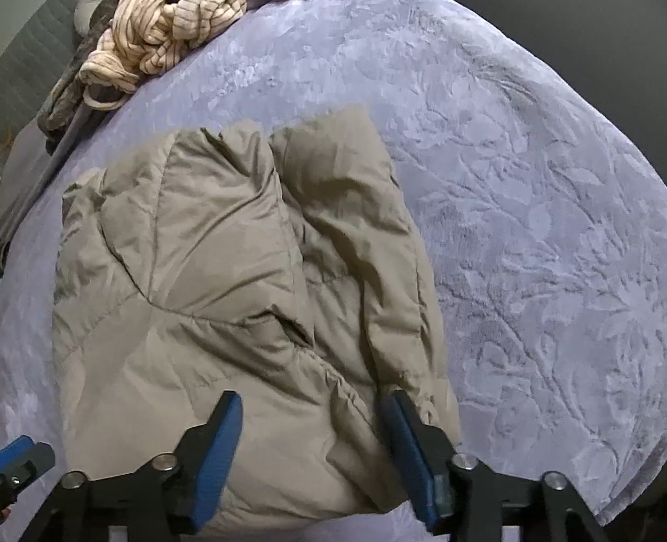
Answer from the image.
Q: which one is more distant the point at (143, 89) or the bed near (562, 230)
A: The point at (143, 89)
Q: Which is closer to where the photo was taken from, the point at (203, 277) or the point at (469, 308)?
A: The point at (203, 277)
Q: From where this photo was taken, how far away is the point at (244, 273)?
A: 15.8 cm
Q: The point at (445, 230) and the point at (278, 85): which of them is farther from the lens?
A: The point at (278, 85)
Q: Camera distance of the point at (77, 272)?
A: 18.1 cm
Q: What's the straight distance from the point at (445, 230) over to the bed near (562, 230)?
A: 9.0 cm
